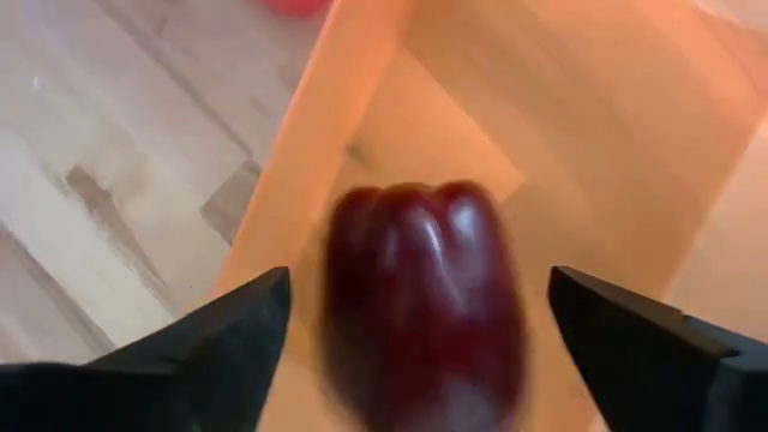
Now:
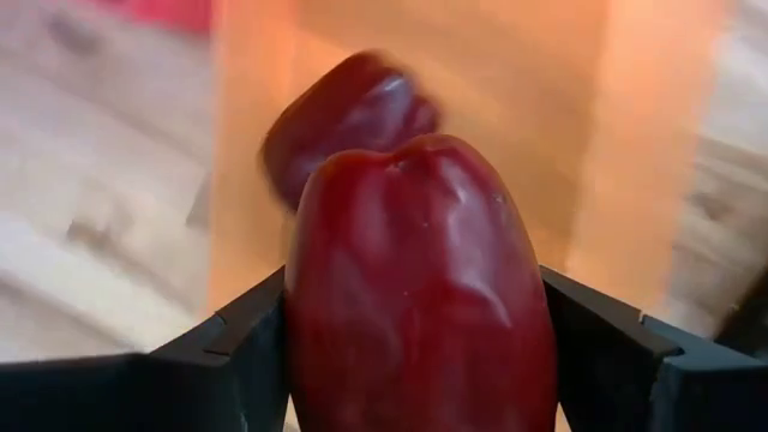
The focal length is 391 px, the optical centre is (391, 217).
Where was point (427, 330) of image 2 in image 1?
moved
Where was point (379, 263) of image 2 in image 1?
moved
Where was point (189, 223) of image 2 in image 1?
[203, 213]
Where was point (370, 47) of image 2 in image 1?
[470, 92]
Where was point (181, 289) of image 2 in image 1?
[169, 281]
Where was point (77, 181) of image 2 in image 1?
[99, 126]
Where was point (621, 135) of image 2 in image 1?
[715, 278]
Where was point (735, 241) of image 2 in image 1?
out of view
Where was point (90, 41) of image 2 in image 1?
out of view
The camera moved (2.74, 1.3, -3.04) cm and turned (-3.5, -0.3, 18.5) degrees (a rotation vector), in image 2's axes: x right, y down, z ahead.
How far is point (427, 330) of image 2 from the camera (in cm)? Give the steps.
Match in image 1: it moved, so can't triangulate
Estimated depth ≈ 7.2 cm
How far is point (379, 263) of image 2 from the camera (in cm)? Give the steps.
Match in image 1: it moved, so can't triangulate
Estimated depth ≈ 7.4 cm
